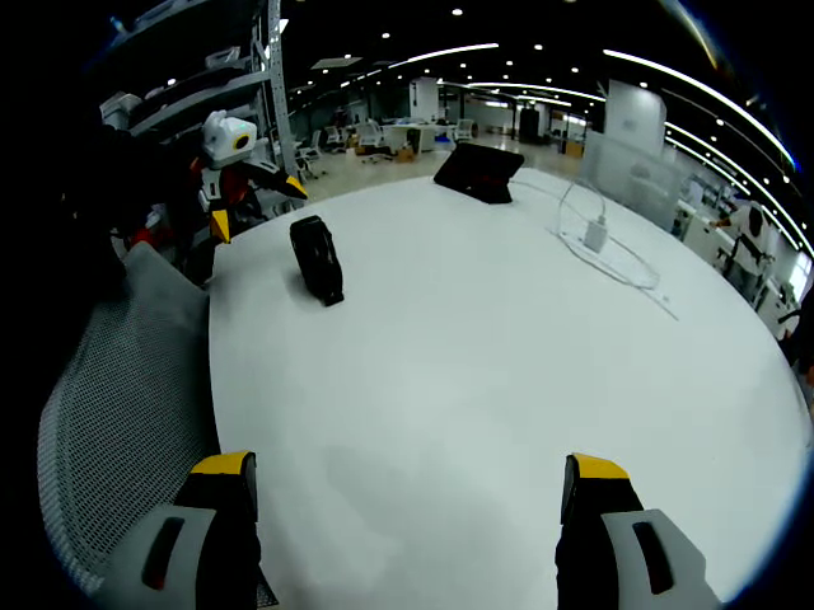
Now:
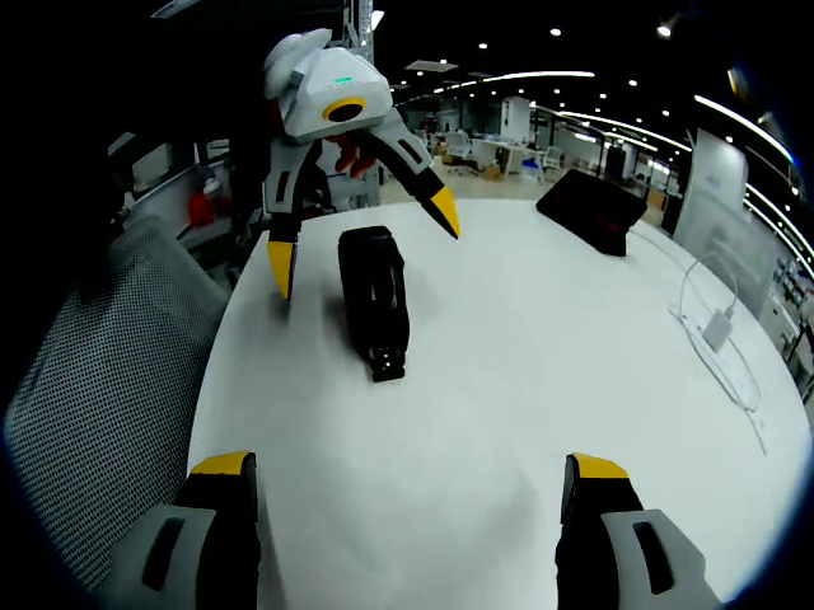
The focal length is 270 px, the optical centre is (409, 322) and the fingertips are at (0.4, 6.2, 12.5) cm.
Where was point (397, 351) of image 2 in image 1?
[340, 287]
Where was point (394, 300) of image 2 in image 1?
[329, 256]
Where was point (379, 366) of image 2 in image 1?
[330, 299]
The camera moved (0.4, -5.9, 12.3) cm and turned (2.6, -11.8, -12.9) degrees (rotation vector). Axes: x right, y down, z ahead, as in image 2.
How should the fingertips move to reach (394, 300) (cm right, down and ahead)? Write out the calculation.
Match in image 1: (329, 256)
Lens distortion: too large to triangulate
Depth ~ 18.8 cm
Right of the camera = (x - centre x) * depth / focal length = (394 - 409) * 18.8 / 270 = -1.0 cm
Down from the camera = (y - centre y) * depth / focal length = (300 - 322) * 18.8 / 270 = -1.5 cm
From the fingertips = (right, down, depth) - fingertips = (-1.0, -1.5, 18.8) - (0.4, 6.2, 12.5) = (-1.4, -7.7, 6.3) cm
Would closing now pinch that exact spot? no
